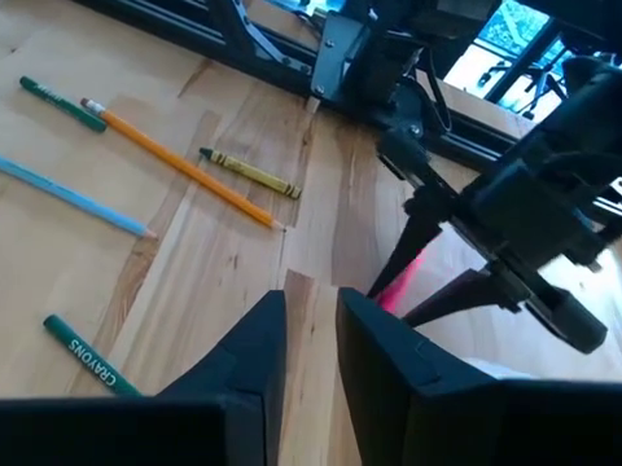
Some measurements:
### Viewing this photo the right way up, on which side of the orange pencil at x=182, y=165 does the blue pencil at x=21, y=175 appear: right or left?
Left.

### If the blue pencil at x=21, y=175 stays put and the orange pencil at x=182, y=165 is nudged sideways toward it, is the orange pencil at x=182, y=165 nudged right or left?
Left.

